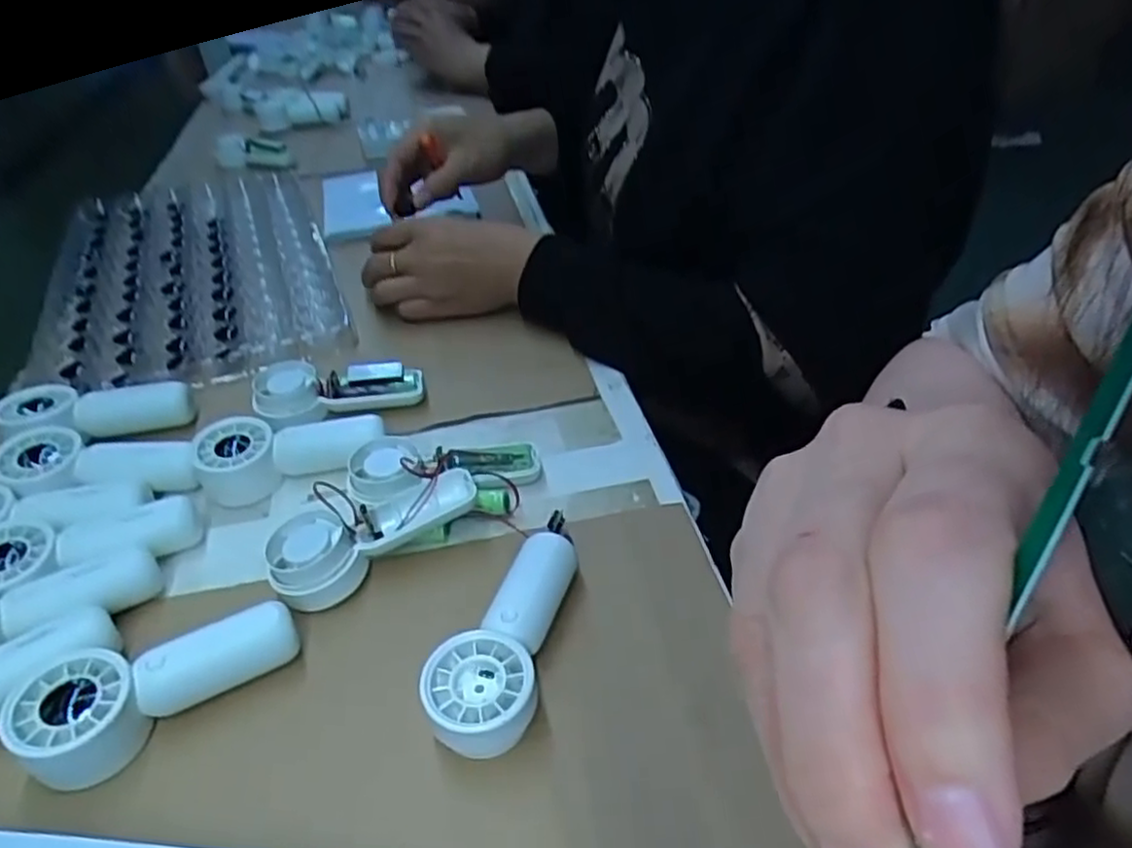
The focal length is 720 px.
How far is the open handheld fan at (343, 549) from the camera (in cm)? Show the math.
Endpoints: (282, 601), (467, 470)
True size: about 11.9 cm
Apparent size = sqrt((467 - 282)^2 + (601 - 470)^2) = 227 px
Depth = focal length * true size / apparent size = 720 * 11.9 / 227 = 37.7 cm
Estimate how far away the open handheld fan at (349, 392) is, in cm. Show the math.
Endpoints: (251, 398), (422, 372)
True size: about 11.7 cm
Apparent size = sqrt((422 - 251)^2 + (398 - 372)^2) = 173 px
Depth = focal length * true size / apparent size = 720 * 11.7 / 173 = 48.7 cm
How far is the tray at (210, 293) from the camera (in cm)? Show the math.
Endpoints: (29, 365), (350, 316)
True size: about 30.0 cm
Apparent size = sqrt((350 - 29)^2 + (365 - 316)^2) = 325 px
Depth = focal length * true size / apparent size = 720 * 30.0 / 325 = 66.5 cm
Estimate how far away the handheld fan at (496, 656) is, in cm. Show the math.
Endpoints: (541, 531), (473, 759)
True size: about 11.0 cm
Apparent size = sqrt((541 - 473)^2 + (759 - 531)^2) = 238 px
Depth = focal length * true size / apparent size = 720 * 11.0 / 238 = 33.3 cm
